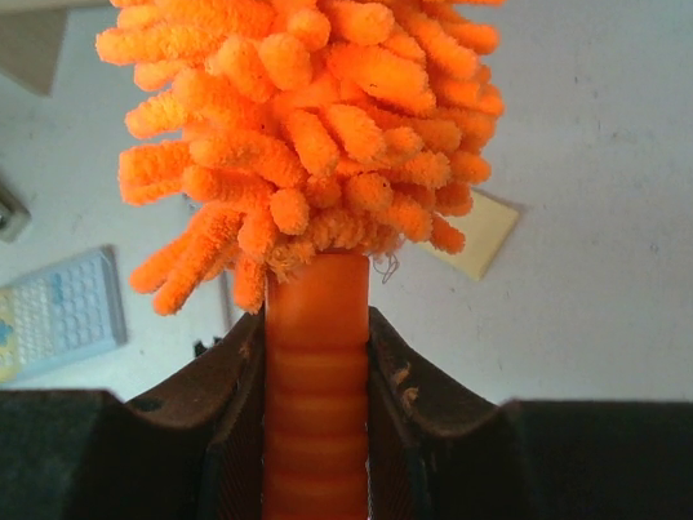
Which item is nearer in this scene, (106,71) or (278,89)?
(278,89)

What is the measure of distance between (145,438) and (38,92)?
0.520m

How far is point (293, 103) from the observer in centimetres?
10.1

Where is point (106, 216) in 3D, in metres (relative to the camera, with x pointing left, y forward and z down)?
(0.202, 0.421, -0.037)

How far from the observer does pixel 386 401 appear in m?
0.082

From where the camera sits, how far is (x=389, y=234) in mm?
117

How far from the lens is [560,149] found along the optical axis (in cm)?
35.0

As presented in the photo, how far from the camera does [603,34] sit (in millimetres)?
359

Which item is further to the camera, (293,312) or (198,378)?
(293,312)

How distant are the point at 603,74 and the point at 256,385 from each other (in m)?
0.356

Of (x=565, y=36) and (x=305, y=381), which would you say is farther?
(x=565, y=36)

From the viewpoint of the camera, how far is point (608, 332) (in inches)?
12.66

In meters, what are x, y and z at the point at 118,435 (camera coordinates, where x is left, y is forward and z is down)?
(0.018, 0.040, 0.014)

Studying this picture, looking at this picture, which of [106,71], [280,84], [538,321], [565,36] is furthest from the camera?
[106,71]

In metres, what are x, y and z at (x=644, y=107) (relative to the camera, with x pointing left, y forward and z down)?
(-0.197, 0.343, -0.101)

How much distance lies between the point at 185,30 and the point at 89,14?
467mm

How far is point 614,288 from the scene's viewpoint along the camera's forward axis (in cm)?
32.6

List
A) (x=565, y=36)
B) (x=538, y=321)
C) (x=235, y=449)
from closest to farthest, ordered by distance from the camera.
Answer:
(x=235, y=449)
(x=538, y=321)
(x=565, y=36)

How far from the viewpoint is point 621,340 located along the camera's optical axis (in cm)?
31.9

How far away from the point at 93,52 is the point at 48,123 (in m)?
0.078

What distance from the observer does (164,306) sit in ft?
0.332

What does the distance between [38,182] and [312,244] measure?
43.8 centimetres
